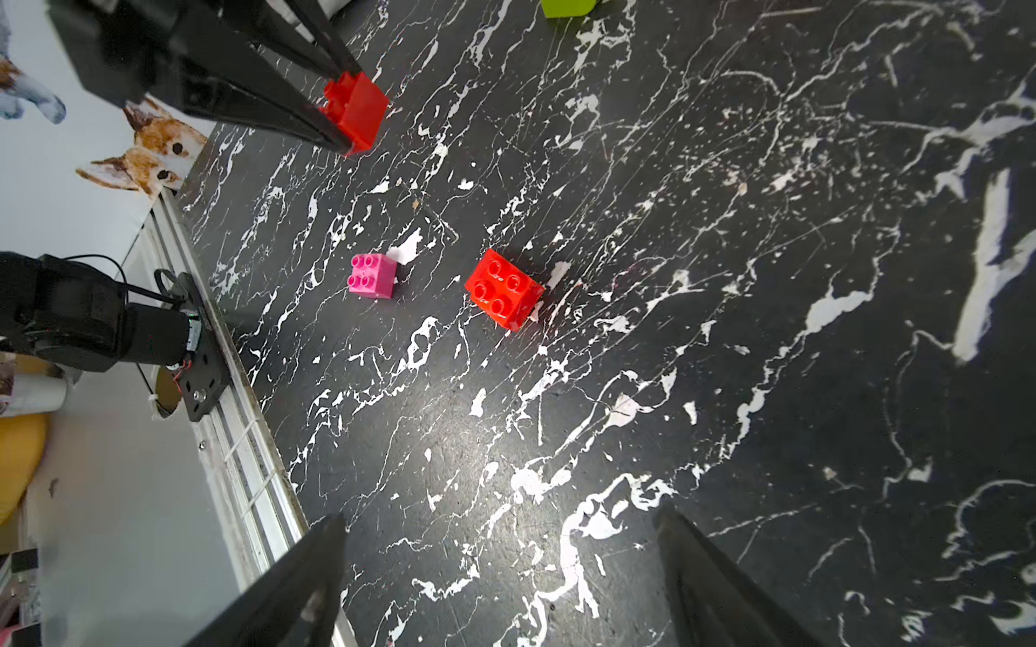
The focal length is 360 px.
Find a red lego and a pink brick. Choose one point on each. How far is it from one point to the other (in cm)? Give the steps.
Red lego: at (505, 293), depth ≈ 21.8 cm
Pink brick: at (372, 279), depth ≈ 29.8 cm
Difference in the image plane ≈ 11.0 cm
Depth difference = 29.8 - 21.8 = 8.0 cm
Distance = √(difference in the image plane² + depth difference²) = √(11.0² + 8.0²) = 13.6 cm
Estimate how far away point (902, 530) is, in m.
0.154
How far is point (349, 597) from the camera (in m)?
0.276
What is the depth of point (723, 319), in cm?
19.8
